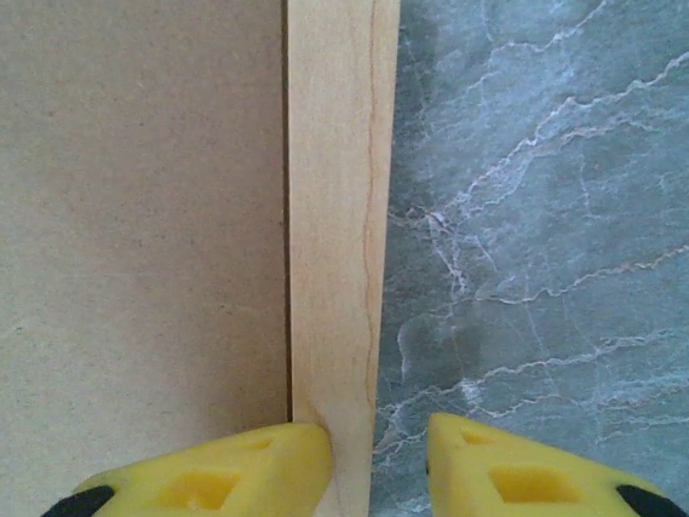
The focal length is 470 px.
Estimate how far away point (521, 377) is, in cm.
10.2
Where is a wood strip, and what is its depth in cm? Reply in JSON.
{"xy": [340, 13], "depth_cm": 6.4}
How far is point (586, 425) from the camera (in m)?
0.11
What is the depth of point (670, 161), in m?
0.09
